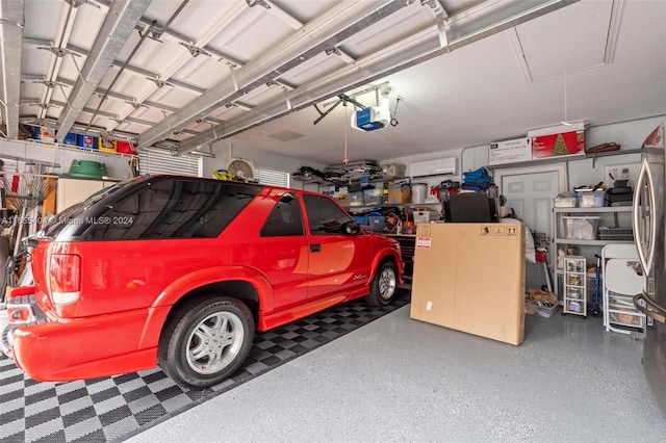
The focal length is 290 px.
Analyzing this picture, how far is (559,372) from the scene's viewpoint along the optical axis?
237 cm

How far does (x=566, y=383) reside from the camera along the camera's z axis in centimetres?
221

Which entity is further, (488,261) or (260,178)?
(260,178)

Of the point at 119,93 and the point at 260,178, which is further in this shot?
the point at 260,178

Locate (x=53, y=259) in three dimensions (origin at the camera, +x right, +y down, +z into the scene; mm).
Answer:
(-1536, 209, 1587)

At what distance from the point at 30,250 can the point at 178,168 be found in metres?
3.44

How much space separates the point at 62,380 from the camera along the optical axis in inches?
62.3

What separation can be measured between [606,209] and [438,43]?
11.7ft

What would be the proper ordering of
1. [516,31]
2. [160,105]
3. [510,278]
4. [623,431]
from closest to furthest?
[623,431] < [516,31] < [510,278] < [160,105]

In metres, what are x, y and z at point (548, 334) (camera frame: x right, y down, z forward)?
(2.40, 1.25, 3.20)

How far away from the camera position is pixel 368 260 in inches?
149

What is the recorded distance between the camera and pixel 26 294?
2072mm

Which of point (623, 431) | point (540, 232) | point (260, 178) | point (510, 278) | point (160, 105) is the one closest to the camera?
point (623, 431)

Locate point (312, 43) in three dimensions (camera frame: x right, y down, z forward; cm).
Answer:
(-14, -126, 204)

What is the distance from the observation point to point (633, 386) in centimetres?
216

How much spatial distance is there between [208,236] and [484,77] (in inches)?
120

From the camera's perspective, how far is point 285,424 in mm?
1743

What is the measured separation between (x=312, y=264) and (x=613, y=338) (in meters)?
3.36

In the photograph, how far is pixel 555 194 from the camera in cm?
485

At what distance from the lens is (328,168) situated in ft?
24.2

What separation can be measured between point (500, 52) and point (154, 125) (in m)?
4.40

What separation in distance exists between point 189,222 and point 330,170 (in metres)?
5.42

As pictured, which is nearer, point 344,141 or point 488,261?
point 488,261
